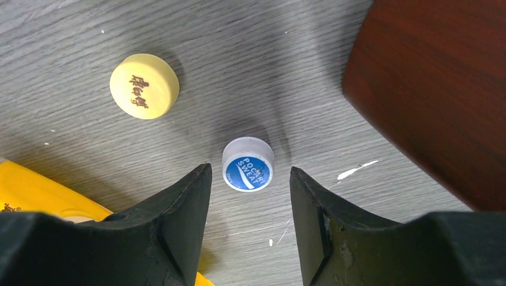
Before I pick it up, is the white cap at [248, 154] wider than 6 centimetres? no
